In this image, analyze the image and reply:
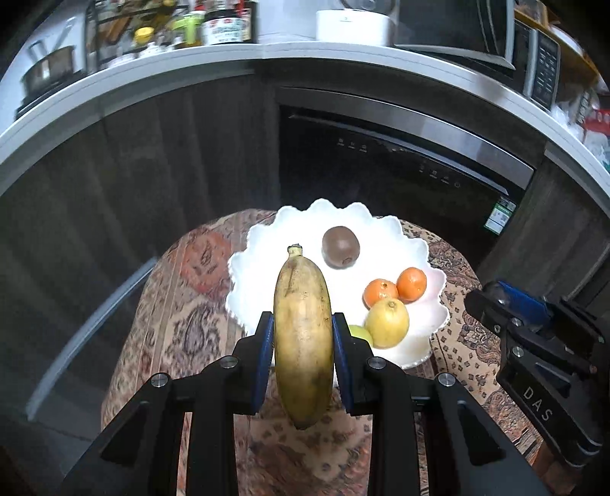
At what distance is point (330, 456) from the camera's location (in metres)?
0.188

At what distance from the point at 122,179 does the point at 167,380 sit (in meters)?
0.397

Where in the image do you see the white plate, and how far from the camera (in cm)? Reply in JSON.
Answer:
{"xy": [419, 251], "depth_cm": 32.0}

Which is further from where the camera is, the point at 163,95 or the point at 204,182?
the point at 204,182

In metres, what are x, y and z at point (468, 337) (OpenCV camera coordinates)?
(0.258, 0.122, 0.281)

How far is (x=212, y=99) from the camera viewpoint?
0.374 m

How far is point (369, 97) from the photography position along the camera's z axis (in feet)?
1.247

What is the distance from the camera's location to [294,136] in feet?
1.748

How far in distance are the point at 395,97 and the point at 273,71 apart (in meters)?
0.295

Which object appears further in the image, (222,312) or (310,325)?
(222,312)

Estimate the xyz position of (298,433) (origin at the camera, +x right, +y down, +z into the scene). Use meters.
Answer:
(-0.004, 0.193, 0.208)

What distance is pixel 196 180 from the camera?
0.456m

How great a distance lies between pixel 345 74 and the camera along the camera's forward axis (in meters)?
0.363

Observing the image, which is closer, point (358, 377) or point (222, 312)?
point (358, 377)

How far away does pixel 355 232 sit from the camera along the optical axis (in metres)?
0.377

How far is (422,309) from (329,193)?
409 mm

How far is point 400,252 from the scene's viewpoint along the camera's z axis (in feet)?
1.127

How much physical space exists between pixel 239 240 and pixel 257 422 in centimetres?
29.8
